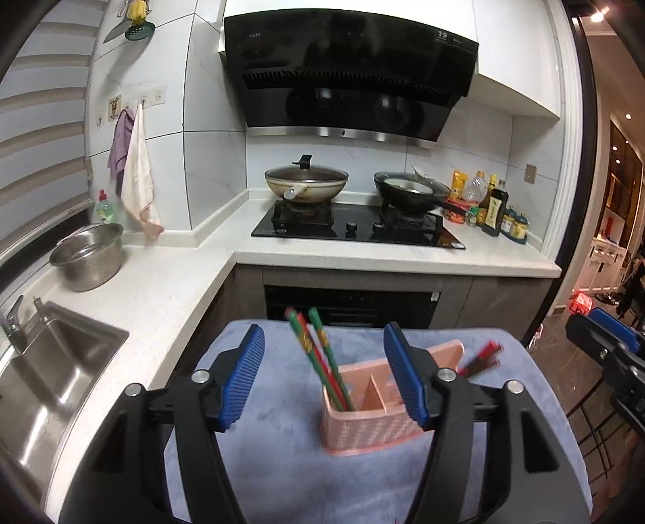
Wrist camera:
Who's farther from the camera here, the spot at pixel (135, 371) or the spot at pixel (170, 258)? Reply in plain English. Farther: the spot at pixel (170, 258)
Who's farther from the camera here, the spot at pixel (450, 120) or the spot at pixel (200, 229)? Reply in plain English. Farther: the spot at pixel (450, 120)
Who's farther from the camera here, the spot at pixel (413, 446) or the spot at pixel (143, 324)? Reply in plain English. Farther: the spot at pixel (143, 324)
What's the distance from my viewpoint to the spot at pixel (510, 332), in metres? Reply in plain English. It's 0.896 meters away.
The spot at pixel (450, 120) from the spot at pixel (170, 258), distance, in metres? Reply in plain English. roughly 1.375 meters
